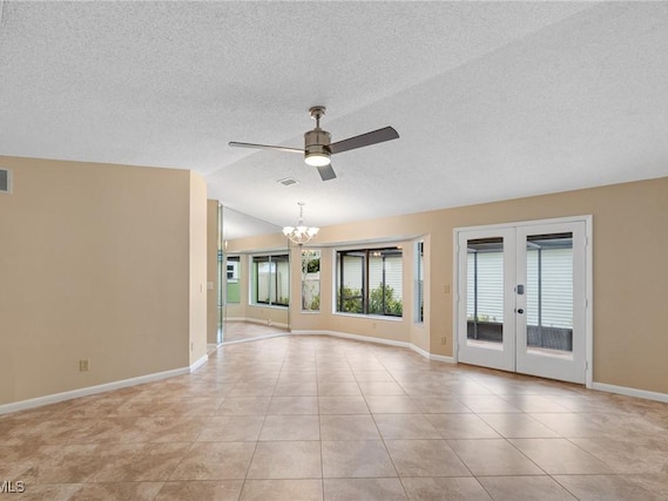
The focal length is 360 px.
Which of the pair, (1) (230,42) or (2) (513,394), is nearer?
(1) (230,42)

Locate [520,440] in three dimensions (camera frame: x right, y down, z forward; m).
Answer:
(1.66, 1.70, 3.26)

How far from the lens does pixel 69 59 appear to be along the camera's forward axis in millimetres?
2252

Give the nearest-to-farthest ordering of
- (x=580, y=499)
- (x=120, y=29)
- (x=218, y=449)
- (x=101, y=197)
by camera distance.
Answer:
(x=120, y=29) → (x=580, y=499) → (x=218, y=449) → (x=101, y=197)

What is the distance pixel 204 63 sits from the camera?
2.42m

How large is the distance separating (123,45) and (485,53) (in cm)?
245

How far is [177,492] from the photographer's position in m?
2.39

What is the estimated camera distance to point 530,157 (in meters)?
4.22

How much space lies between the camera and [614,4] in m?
2.23

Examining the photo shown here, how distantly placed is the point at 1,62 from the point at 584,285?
6.27 meters

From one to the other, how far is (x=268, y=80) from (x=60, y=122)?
204 centimetres

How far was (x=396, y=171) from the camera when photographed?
5.07 m

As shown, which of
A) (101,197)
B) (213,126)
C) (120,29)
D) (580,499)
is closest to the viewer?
(120,29)

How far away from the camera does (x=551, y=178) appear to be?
466 centimetres

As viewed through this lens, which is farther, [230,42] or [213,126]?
[213,126]

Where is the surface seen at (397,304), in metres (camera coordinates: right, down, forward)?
(1.34, 1.15, 7.67)

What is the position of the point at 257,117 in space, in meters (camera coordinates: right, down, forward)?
(-0.73, -1.26, 3.35)

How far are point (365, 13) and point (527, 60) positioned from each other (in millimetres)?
1464

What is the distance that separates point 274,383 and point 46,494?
8.93 ft

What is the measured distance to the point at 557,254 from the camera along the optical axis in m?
5.05

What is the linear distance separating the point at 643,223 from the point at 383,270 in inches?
175

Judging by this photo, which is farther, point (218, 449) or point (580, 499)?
point (218, 449)

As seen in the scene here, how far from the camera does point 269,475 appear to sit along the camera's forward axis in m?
2.62
